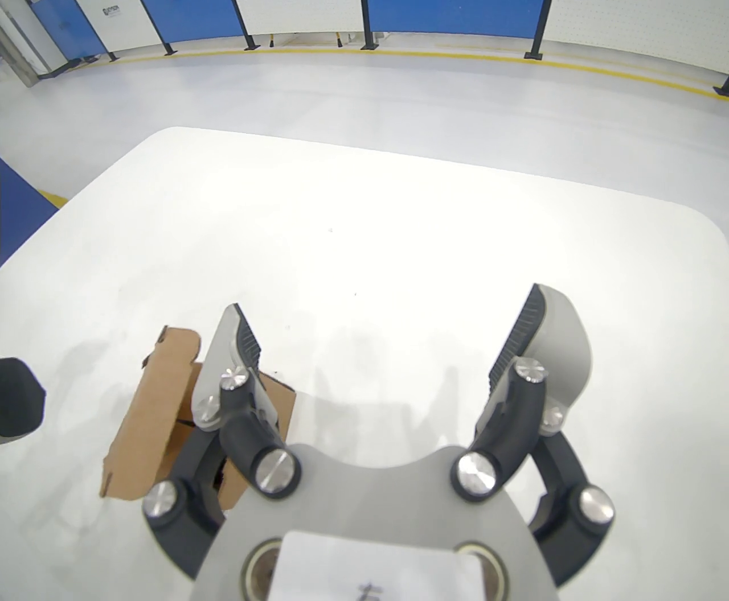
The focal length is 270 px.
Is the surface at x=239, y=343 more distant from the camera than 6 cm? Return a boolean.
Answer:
True
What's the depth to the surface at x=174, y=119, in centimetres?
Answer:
219.8
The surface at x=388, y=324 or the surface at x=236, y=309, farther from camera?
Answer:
surface at x=388, y=324
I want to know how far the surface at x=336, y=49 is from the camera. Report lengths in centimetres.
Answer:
273.2
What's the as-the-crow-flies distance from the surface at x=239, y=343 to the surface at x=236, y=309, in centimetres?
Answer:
1.7
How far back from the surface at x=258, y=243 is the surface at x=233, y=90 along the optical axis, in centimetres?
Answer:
205.9
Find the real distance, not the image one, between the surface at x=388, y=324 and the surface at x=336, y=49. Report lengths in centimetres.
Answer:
356.7
